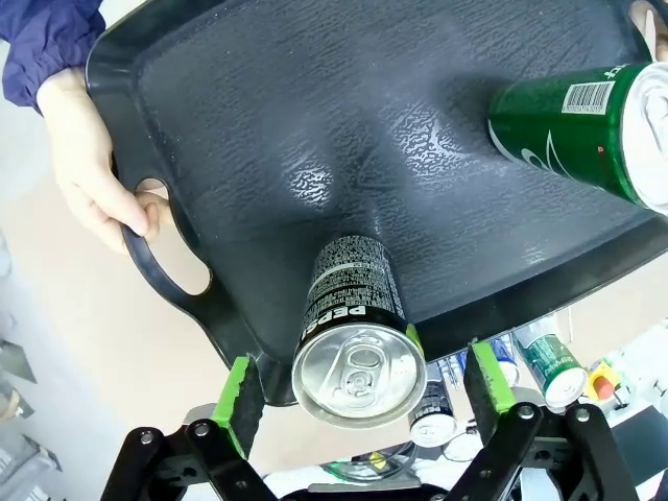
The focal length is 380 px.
Which is more close to camera, the point at <167, 112> or the point at <104, 470>?
point at <167, 112>
Are the camera and the point at <33, 354> separated by more than 84 centimetres?
yes
Which is closer to the camera if you compare the point at <410, 73> and the point at <109, 446>?
point at <410, 73>
The point at <414, 423> is less than 17 centimetres from camera, true?
no
What's the depth to the point at <480, 87>? Measure in centimeters.
24.1
Measure the point at <104, 470> to the point at <33, 354>, straight line. Measure in centimeters.
112.7
